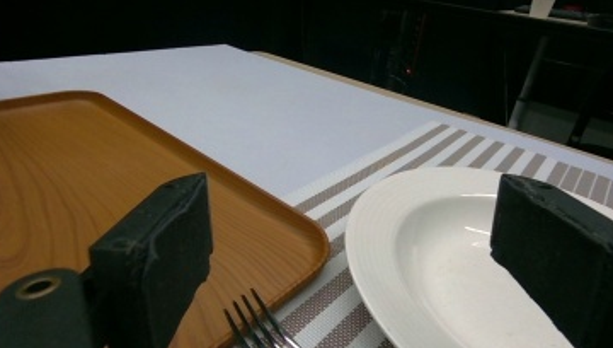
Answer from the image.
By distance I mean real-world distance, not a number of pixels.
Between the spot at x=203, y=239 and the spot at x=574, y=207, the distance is 8.2 cm.
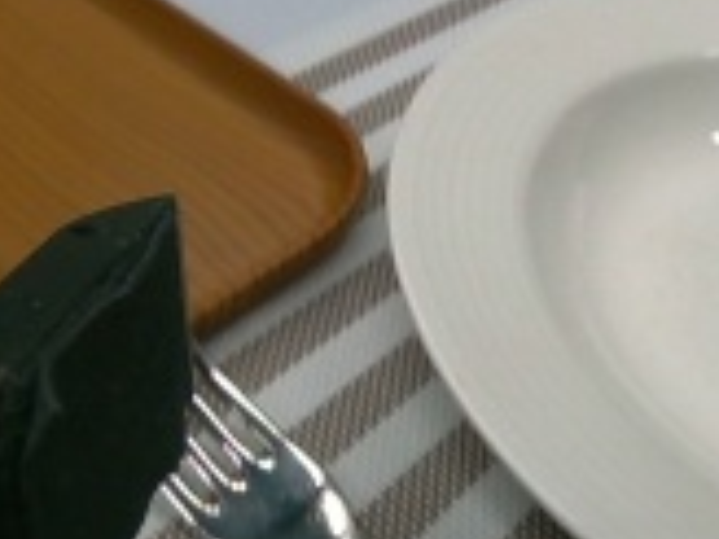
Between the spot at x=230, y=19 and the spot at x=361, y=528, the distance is 17.8 cm.
